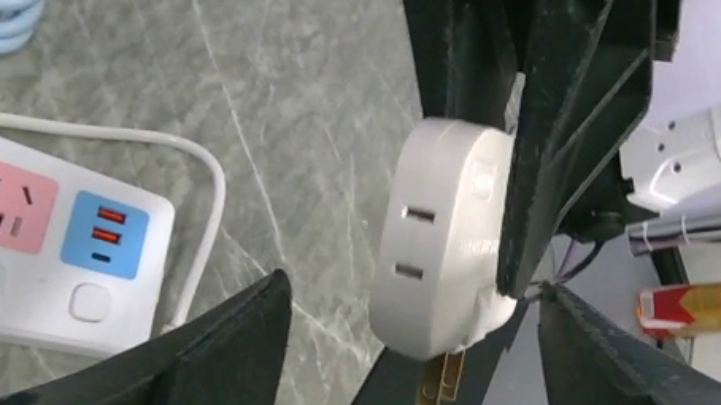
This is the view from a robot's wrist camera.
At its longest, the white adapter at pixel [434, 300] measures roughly 2.1 in.
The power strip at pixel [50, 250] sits 10.2 in from the camera.
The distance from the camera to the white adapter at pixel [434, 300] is 5.3 in.
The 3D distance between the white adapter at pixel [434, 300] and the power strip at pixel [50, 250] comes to 8.1 in.
